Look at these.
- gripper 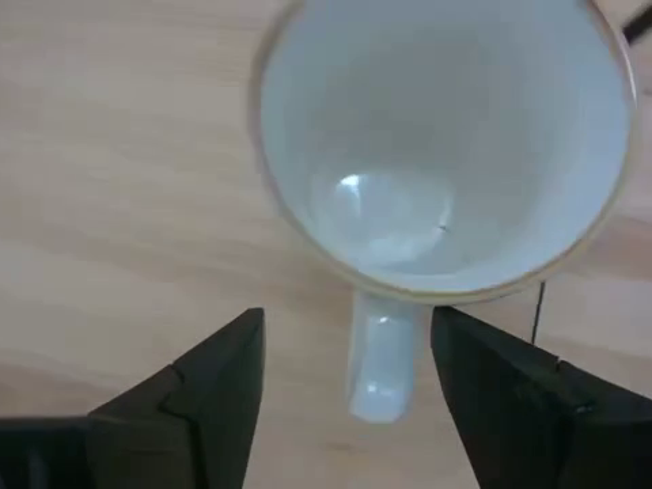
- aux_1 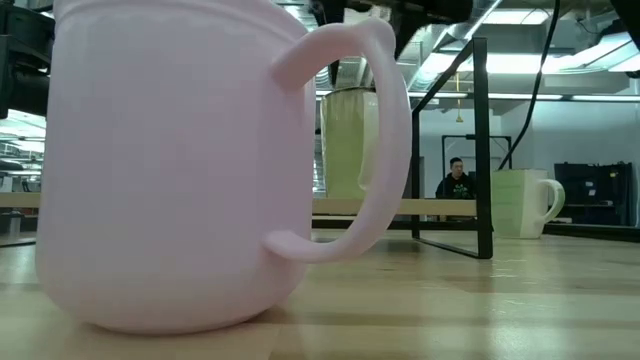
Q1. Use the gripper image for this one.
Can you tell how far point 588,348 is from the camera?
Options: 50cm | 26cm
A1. 26cm

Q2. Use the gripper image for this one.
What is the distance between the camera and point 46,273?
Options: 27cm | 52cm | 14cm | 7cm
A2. 27cm

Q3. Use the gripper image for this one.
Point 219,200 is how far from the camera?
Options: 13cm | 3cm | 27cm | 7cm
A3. 27cm

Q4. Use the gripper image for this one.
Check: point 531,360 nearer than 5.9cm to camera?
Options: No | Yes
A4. No

